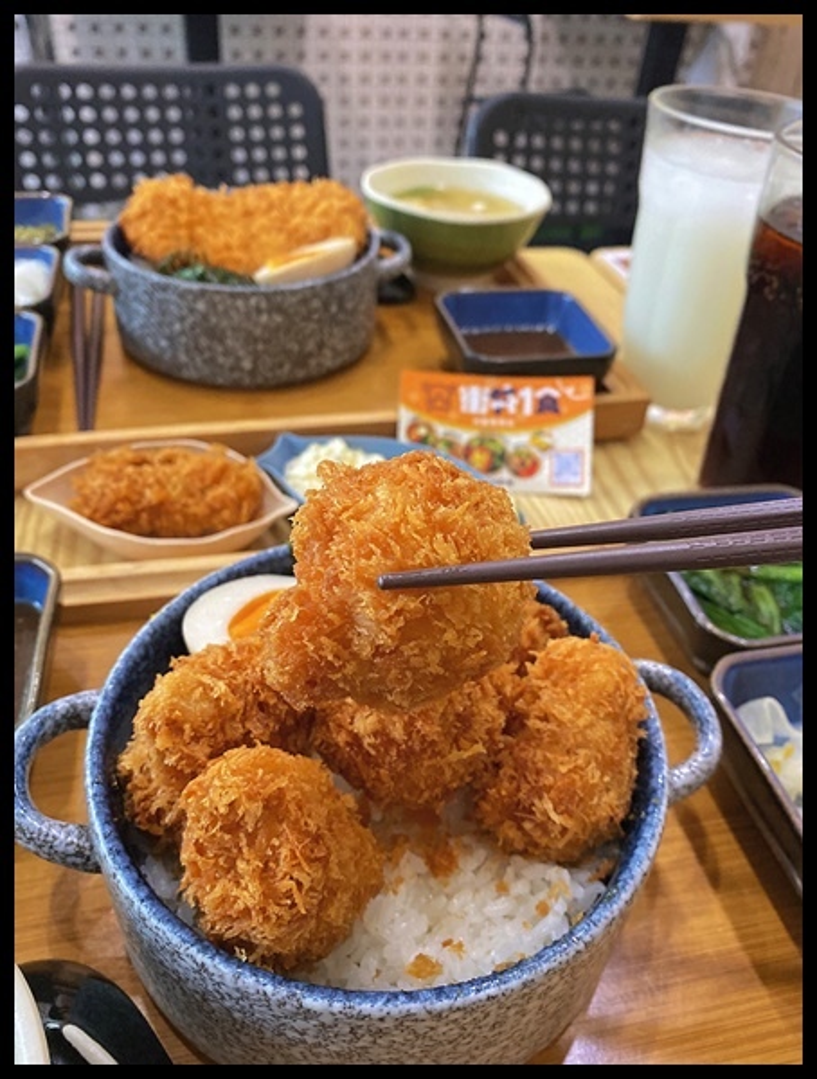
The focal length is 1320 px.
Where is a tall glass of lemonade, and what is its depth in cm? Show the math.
Pixel: (693, 240)
Edges: (664, 427), (718, 89)
Apparent size = sqrt((718 - 664)^2 + (427 - 89)^2) = 342 px
Real size ≈ 16.1 cm
Depth = focal length * real size / apparent size = 1320 * 16.1 / 342 = 62.1 cm
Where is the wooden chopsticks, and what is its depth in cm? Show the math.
Pixel: (641, 545)
Edges: (378, 581), (799, 524)
Apparent size = sqrt((799 - 378)^2 + (581 - 524)^2) = 425 px
Real size ≈ 9.5 cm
Depth = focal length * real size / apparent size = 1320 * 9.5 / 425 = 29.5 cm
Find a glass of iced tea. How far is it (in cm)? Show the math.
Pixel: (767, 340)
Edges: (749, 481), (796, 121)
Apparent size = sqrt((796 - 749)^2 + (481 - 121)^2) = 363 px
Real size ≈ 15.0 cm
Depth = focal length * real size / apparent size = 1320 * 15.0 / 363 = 54.5 cm
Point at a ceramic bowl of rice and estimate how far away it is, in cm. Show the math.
Pixel: (409, 936)
Edges: (20, 838), (619, 925)
Apparent size = sqrt((619 - 20)^2 + (925 - 838)^2) = 605 px
Real size ≈ 15.4 cm
Depth = focal length * real size / apparent size = 1320 * 15.4 / 605 = 33.6 cm
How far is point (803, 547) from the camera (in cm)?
28.5
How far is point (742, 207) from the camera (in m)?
0.60
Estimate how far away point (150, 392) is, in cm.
63.9
